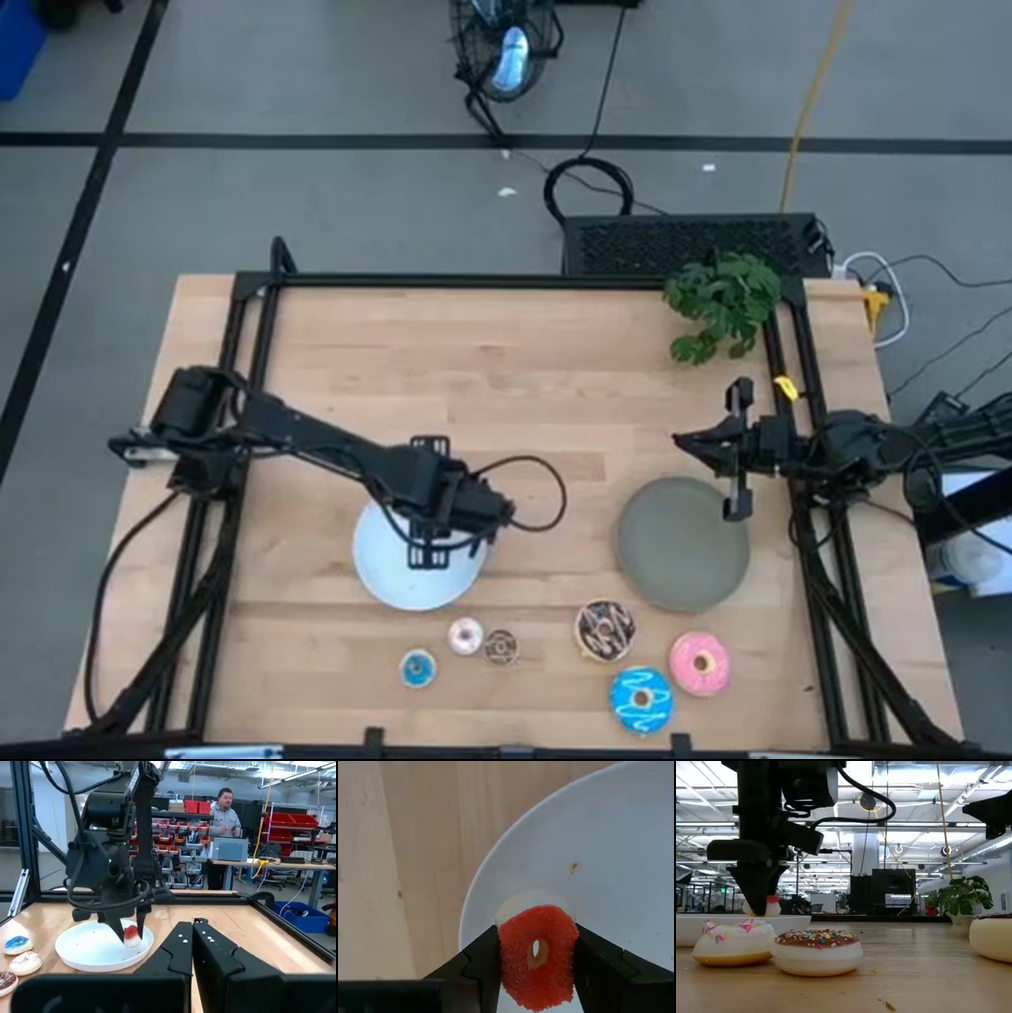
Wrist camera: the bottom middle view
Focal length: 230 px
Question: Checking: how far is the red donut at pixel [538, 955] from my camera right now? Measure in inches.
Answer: 3.5in.

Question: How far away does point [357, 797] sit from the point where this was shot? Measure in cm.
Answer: 14.0cm.

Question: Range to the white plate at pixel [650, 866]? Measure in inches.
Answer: 4.2in.

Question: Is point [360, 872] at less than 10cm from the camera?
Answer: No.

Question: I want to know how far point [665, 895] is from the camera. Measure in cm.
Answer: 10.7cm.

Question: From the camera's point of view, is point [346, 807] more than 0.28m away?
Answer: No.

